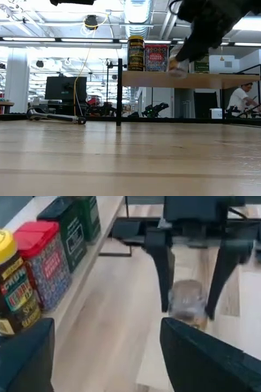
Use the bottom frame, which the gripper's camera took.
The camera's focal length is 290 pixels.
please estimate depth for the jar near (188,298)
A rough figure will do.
13 inches.
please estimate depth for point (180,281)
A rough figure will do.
13 inches.
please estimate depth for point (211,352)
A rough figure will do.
3 inches.
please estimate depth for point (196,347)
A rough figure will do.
3 inches.
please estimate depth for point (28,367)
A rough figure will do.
3 inches.
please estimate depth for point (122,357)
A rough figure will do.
17 inches.
